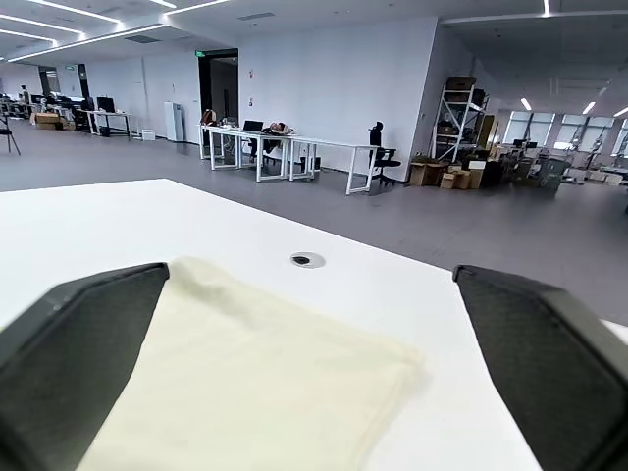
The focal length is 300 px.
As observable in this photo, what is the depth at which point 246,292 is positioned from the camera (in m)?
0.348

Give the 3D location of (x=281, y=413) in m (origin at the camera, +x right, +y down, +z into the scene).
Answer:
(-0.022, 0.113, 0.209)

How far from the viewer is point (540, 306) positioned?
0.061m

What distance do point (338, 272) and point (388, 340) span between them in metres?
0.144

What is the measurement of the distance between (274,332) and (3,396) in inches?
9.93

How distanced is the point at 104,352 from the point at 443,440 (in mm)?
217

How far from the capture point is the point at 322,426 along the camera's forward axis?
20.3 centimetres

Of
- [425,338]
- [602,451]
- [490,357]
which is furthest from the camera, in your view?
[425,338]

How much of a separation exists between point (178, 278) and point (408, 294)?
0.287m

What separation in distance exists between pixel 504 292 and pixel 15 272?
0.484m

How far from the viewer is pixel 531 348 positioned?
6.3cm

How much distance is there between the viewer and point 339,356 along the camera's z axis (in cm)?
26.5

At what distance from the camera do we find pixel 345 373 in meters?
0.248

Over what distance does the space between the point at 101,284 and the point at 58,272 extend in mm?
387

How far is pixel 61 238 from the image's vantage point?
1.448ft

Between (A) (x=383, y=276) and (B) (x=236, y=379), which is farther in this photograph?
(A) (x=383, y=276)

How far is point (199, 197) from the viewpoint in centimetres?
73.2

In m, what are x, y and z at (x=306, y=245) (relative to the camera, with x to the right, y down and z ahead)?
(-0.011, -0.011, 0.496)

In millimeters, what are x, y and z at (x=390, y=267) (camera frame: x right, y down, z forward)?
(116, 22, 446)

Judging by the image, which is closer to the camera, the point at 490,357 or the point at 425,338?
the point at 490,357

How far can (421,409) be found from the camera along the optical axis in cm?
22.2

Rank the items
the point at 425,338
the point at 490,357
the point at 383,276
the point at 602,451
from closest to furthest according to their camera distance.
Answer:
1. the point at 602,451
2. the point at 490,357
3. the point at 425,338
4. the point at 383,276
